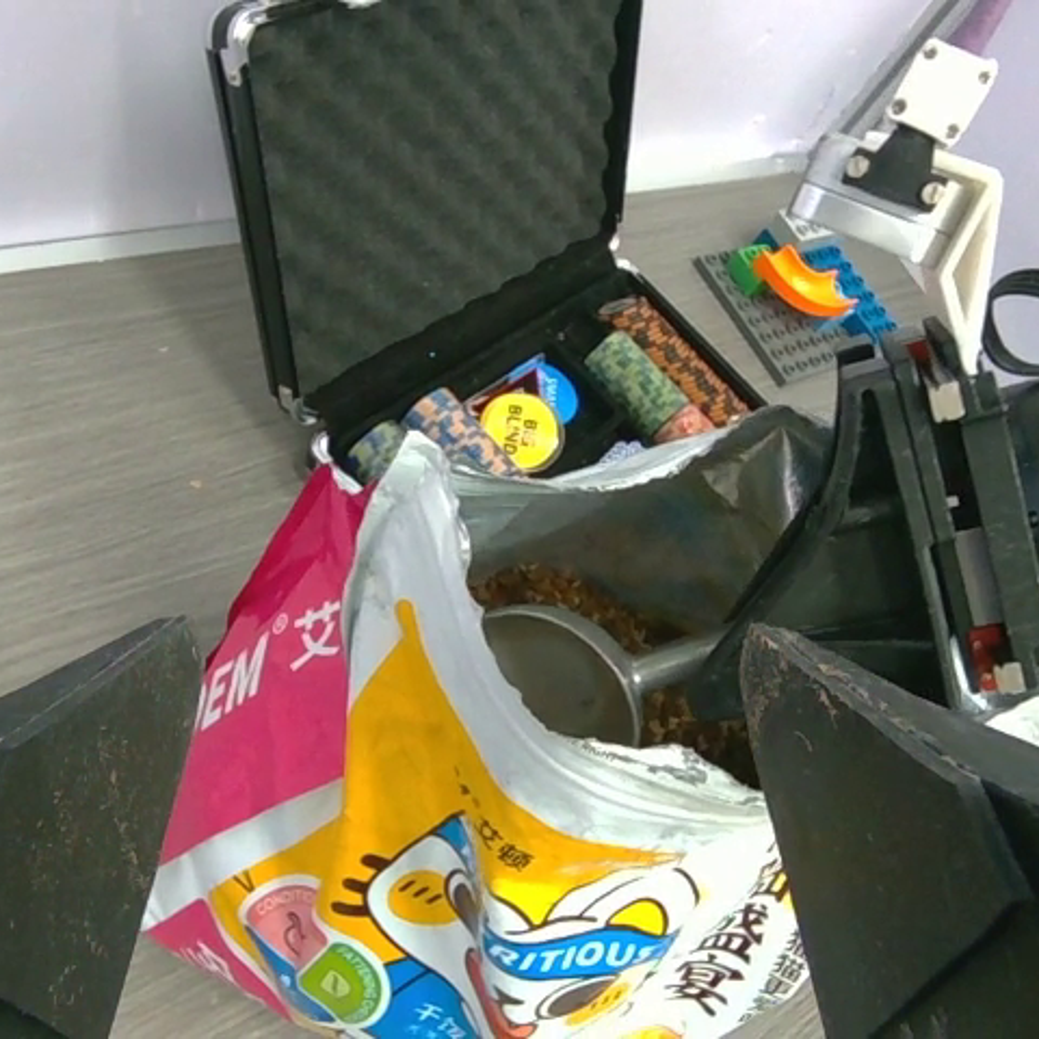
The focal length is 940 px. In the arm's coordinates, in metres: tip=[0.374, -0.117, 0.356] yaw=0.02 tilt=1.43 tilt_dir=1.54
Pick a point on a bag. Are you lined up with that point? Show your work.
Bag: at (514, 882)
Going straight down, the gripper lands at: (289, 865)
Error right in the image ≈ 0.043 m
Error up in the image ≈ -0.019 m
Image right, in the arm's axes = (cos(yaw), sin(yaw)) = (cos(0.02), sin(0.02)) = (1.000, 0.020)
Image up, in the arm's axes = (-sin(yaw), cos(yaw)) = (-0.020, 1.000)
Move = error right × image right + error up × image up = 0.043 × (1.000, 0.020) + (-0.019) × (-0.020, 1.000) = (0.043, -0.018) m
Goal = tip + move = (0.374, -0.117) + (0.043, -0.018) = (0.417, -0.135) m
Length of the move = √(0.043² + (-0.018)²) = 0.047 m
Lined up (within 0.02 m)? 0.047 ≥ 0.02, so no
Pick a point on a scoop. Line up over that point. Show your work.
Scoop: at (583, 682)
Going straight down, the gripper lands at: (289, 865)
Error right in the image ≈ 0.085 m
Error up in the image ≈ 0.055 m
Image right, in the arm's axes = (cos(yaw), sin(yaw)) = (cos(0.02), sin(0.02)) = (1.000, 0.020)
Image up, in the arm's axes = (-sin(yaw), cos(yaw)) = (-0.020, 1.000)
Move = error right × image right + error up × image up = 0.085 × (1.000, 0.020) + 0.055 × (-0.020, 1.000) = (0.084, 0.057) m
Goal = tip + move = (0.374, -0.117) + (0.084, 0.057) = (0.458, -0.060) m
Length of the move = √(0.084² + 0.057²) = 0.102 m
Lined up before moving (within 0.02 m)? 0.102 ≥ 0.02, so no
